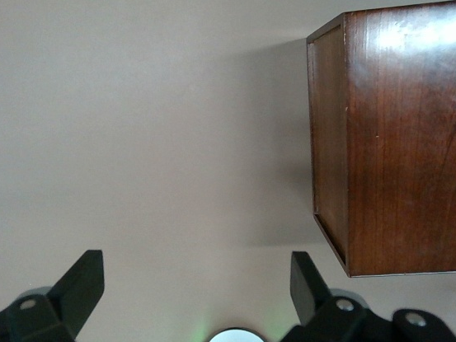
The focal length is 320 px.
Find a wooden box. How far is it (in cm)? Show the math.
Position in the image: (392, 72)
Endpoints: (391, 7), (403, 272)
Span in pixels = √((403 − 391)² + (272 − 7)²) = 265 px
True span ≈ 33.8 cm
Depth = focal length × true span ÷ span in pixels = 320 × 33.8 ÷ 265 = 40.8 cm
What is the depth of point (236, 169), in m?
0.629
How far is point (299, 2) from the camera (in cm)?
56.4
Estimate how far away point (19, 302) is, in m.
0.118
